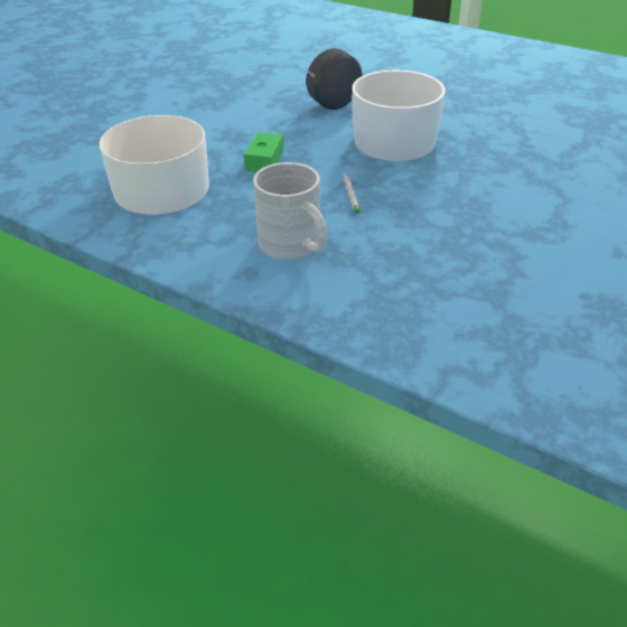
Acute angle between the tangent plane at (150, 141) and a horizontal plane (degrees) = 88
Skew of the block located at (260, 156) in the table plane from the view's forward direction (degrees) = 13
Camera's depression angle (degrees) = 41
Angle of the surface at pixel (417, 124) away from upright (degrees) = 2
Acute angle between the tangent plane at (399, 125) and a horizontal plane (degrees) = 88
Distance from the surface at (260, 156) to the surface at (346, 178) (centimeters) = 11.9
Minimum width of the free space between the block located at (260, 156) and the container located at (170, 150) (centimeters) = 5.1
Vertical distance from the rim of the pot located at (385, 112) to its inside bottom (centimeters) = 7.6
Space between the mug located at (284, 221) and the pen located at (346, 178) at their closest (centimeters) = 6.1
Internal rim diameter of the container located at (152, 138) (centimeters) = 12.6
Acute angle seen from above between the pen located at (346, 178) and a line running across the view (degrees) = 83
